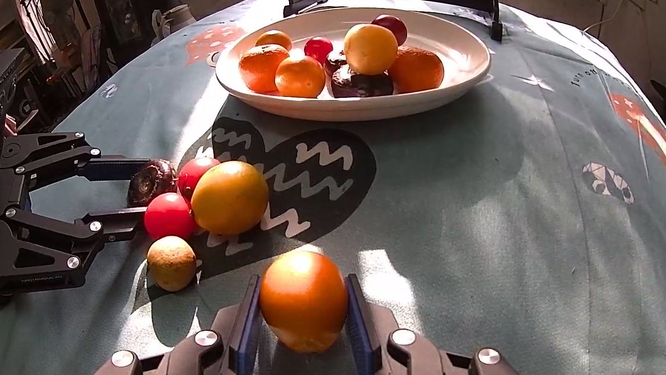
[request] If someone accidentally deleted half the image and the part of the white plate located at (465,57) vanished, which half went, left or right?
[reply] right
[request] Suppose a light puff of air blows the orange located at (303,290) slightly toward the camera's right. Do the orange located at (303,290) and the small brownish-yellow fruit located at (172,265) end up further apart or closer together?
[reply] further apart
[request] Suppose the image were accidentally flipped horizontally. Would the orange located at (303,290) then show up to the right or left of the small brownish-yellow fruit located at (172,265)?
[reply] left
